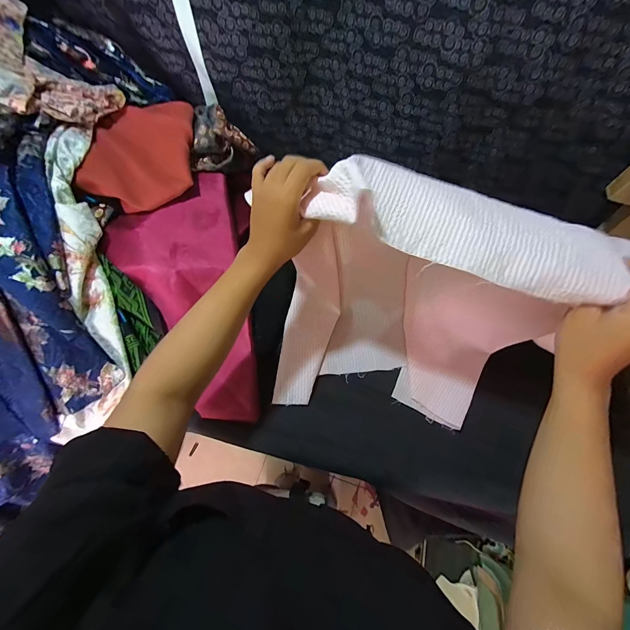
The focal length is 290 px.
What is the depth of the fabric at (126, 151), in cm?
52.0
